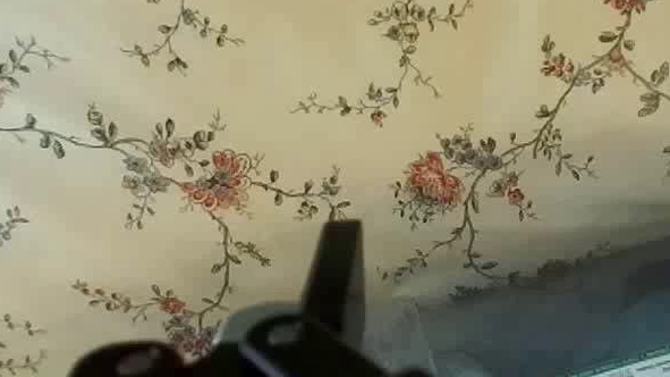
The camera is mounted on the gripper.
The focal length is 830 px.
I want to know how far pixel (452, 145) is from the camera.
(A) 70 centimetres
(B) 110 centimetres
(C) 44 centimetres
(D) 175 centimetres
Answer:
(C)
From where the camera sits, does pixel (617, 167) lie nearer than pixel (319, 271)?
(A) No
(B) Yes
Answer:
(A)
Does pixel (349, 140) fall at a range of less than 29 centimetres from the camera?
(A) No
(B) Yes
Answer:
(A)
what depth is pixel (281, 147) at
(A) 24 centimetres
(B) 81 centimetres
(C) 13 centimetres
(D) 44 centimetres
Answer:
(D)
